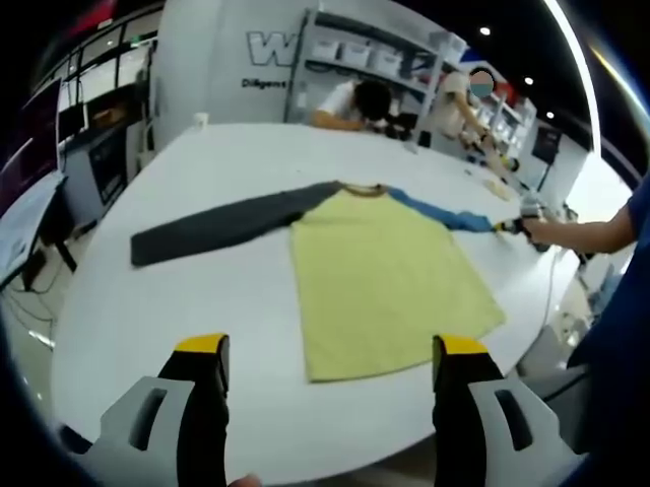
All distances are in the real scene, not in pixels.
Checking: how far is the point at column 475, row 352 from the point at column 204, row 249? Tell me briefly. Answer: 34.8 cm
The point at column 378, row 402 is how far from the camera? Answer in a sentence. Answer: I'd say 19.4 cm.
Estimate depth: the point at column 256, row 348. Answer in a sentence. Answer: The camera is 21.6 cm from the point at column 256, row 348.
